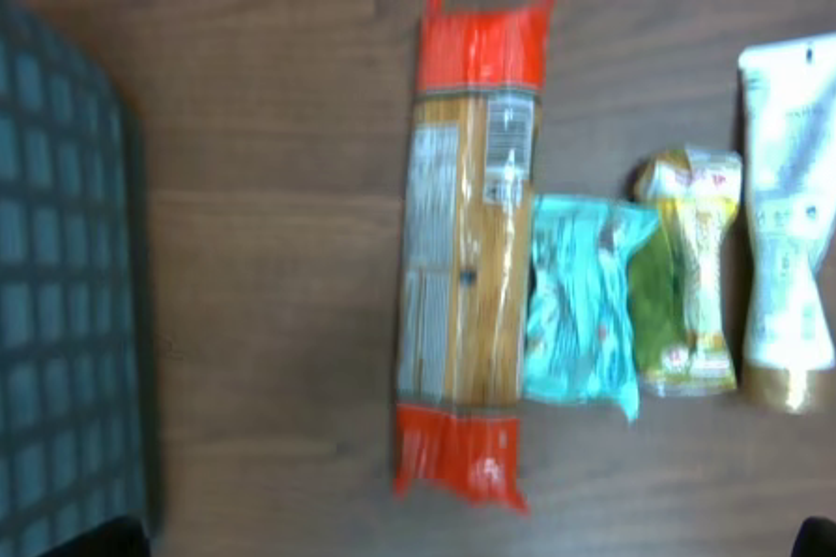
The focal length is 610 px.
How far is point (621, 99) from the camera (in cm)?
37.5
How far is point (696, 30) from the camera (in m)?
0.37
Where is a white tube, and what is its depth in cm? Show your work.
Location: (816, 75)
Edge pixels: (753, 394), (819, 36)
Apparent size = √((819 - 753)² + (394 - 36)²) = 364 px
Physical size ≈ 20.8 cm
Depth = focal length × physical size / apparent size = 610 × 20.8 / 364 = 34.9 cm
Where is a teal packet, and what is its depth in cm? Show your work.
Location: (591, 232)
Edge pixels: (577, 402), (597, 198)
Apparent size = √((597 - 577)² + (402 - 198)²) = 205 px
Physical size ≈ 12.2 cm
Depth = focal length × physical size / apparent size = 610 × 12.2 / 205 = 36.3 cm
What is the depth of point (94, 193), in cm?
32.4
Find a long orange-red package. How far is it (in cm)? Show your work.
Location: (466, 236)
Edge pixels: (404, 249), (528, 255)
Apparent size = √((528 - 404)² + (255 - 249)²) = 124 px
Physical size ≈ 7.4 cm
Depth = focal length × physical size / apparent size = 610 × 7.4 / 124 = 36.4 cm
